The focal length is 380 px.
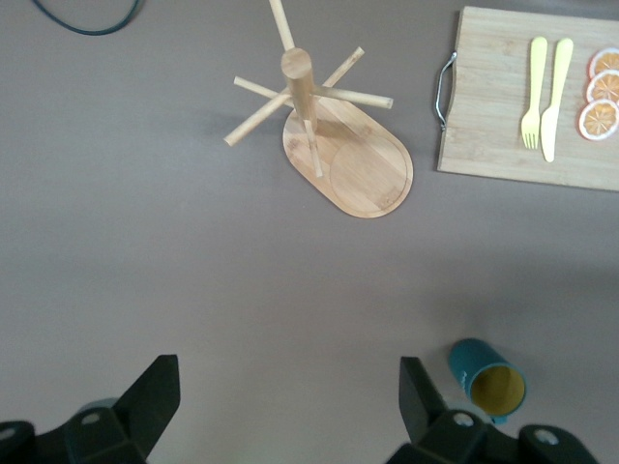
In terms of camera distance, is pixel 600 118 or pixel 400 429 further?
pixel 400 429

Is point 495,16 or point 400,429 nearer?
point 495,16

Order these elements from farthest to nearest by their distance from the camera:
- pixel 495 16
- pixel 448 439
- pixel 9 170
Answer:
pixel 9 170
pixel 495 16
pixel 448 439

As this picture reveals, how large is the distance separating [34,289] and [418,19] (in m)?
0.757

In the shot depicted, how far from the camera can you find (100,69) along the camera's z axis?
1.919 feet

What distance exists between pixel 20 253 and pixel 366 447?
2.190 ft

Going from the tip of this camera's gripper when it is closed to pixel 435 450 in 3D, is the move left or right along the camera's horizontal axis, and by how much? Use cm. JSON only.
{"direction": "right", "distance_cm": 3.9}

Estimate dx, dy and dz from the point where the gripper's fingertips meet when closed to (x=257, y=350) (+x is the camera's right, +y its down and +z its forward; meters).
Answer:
(-0.081, 0.129, 0.461)

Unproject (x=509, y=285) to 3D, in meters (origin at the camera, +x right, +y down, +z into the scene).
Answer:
(0.317, 0.080, 0.602)

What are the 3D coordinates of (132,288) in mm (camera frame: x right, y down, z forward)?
(-300, 87, 620)

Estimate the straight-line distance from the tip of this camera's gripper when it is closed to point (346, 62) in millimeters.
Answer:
366

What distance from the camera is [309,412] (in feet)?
2.083

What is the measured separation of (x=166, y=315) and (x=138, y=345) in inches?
2.90

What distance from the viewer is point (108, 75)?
586 mm

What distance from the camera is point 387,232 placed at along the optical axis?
1.962 ft

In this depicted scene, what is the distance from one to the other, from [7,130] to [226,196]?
37.0cm

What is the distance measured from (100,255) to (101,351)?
0.543 feet

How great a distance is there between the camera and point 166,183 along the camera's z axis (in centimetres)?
60.1

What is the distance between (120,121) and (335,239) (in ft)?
1.281

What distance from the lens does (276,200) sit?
1.963 feet

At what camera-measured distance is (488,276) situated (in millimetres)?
601

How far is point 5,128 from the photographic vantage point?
23.56 inches

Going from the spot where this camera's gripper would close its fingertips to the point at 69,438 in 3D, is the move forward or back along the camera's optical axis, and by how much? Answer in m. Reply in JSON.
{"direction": "back", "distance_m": 0.067}

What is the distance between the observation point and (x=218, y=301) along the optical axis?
61.9 centimetres

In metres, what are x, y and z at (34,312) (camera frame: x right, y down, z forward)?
(-0.472, 0.130, 0.630)

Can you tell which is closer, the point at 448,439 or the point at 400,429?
the point at 448,439

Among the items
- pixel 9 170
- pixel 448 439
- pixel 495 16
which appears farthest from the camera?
pixel 9 170
